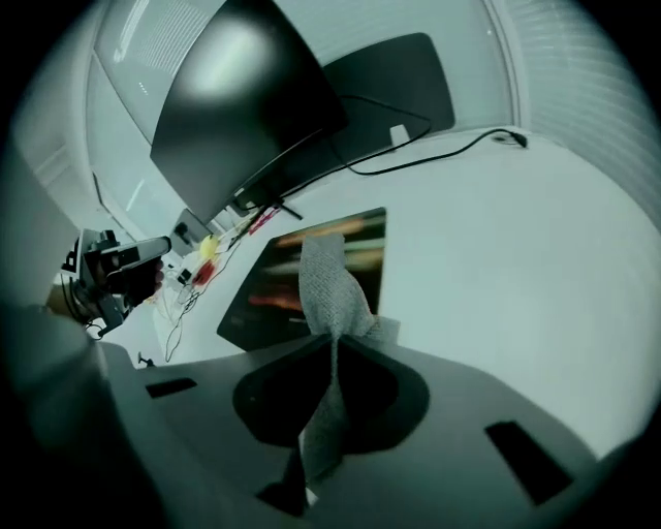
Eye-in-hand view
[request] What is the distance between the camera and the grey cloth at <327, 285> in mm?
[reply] 128
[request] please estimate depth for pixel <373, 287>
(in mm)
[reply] 136
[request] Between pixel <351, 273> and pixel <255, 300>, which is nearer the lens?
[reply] pixel <351, 273>
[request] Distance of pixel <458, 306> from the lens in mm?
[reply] 92
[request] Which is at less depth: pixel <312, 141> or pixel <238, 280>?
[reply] pixel <312, 141>
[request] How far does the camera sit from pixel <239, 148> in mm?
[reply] 264
